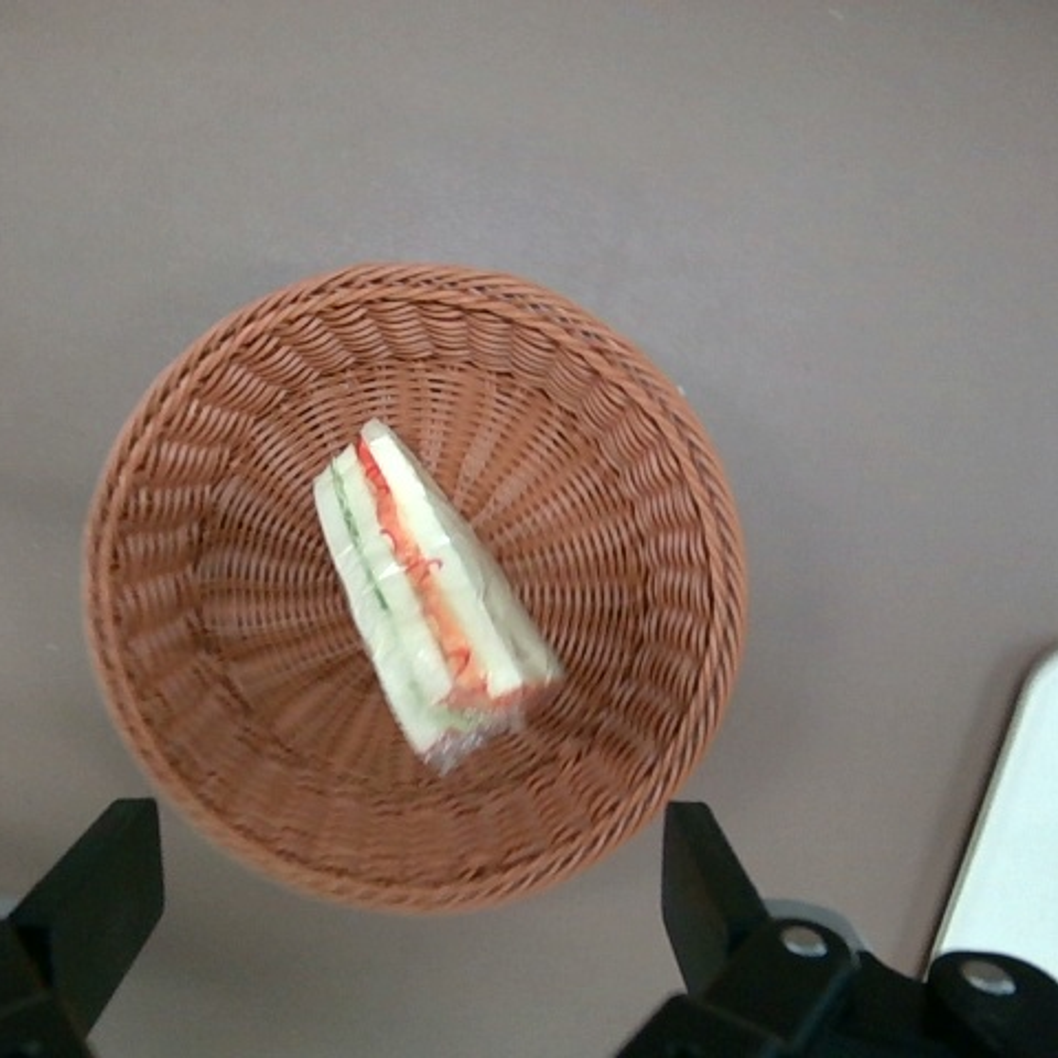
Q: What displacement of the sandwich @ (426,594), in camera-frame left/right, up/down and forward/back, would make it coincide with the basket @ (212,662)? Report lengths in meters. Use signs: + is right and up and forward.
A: (-0.113, -0.040, 0.095)
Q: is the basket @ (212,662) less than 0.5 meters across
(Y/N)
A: Y
